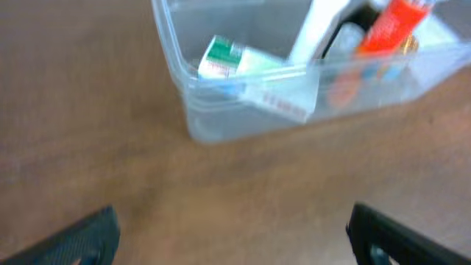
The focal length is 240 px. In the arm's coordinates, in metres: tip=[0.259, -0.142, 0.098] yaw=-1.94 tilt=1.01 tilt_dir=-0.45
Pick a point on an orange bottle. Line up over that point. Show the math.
Orange bottle: pixel (390, 26)
Where the gripper would land: (217, 248)
Gap right in the picture ≈ 0.125 m
Gap up in the picture ≈ 0.153 m
Picture right, in the arm's axes = (cos(yaw), sin(yaw)) = (cos(-1.94), sin(-1.94)) = (-0.361, -0.933)
Picture up, in the arm's axes = (-sin(yaw), cos(yaw)) = (0.933, -0.361)
Move = gap right × picture right + gap up × picture up = 0.125 × (-0.361, -0.933) + 0.153 × (0.933, -0.361) = (0.098, -0.172) m
Goal = tip + move = (0.259, -0.142) + (0.098, -0.172) = (0.357, -0.314) m
Length of the move = √(0.098² + (-0.172)²) = 0.198 m
Lined up before the move (within 0.02 m)? 0.198 ≥ 0.02, so no
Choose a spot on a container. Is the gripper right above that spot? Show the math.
Container: pixel (221, 121)
Where the gripper would land: (217, 248)
Gap right in the picture ≈ -0.003 m
Gap up in the picture ≈ 0.091 m
Picture right, in the arm's axes = (cos(yaw), sin(yaw)) = (cos(-1.94), sin(-1.94)) = (-0.361, -0.933)
Picture up, in the arm's axes = (-sin(yaw), cos(yaw)) = (0.933, -0.361)
Move = gap right × picture right + gap up × picture up = -0.003 × (-0.361, -0.933) + 0.091 × (0.933, -0.361) = (0.086, -0.030) m
Goal = tip + move = (0.259, -0.142) + (0.086, -0.030) = (0.345, -0.172) m
Length of the move = √(0.086² + (-0.030)²) = 0.091 m
Lined up (within 0.02 m)? 0.091 ≥ 0.02, so no
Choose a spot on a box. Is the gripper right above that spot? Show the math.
Box: pixel (228, 62)
Where the gripper would land: (217, 248)
Gap right in the picture ≈ 0.001 m
Gap up in the picture ≈ 0.166 m
Picture right, in the arm's axes = (cos(yaw), sin(yaw)) = (cos(-1.94), sin(-1.94)) = (-0.361, -0.933)
Picture up, in the arm's axes = (-sin(yaw), cos(yaw)) = (0.933, -0.361)
Move = gap right × picture right + gap up × picture up = 0.001 × (-0.361, -0.933) + 0.166 × (0.933, -0.361) = (0.155, -0.061) m
Goal = tip + move = (0.259, -0.142) + (0.155, -0.061) = (0.414, -0.203) m
Length of the move = √(0.155² + (-0.061)²) = 0.167 m
Lined up (within 0.02 m)? 0.167 ≥ 0.02, so no
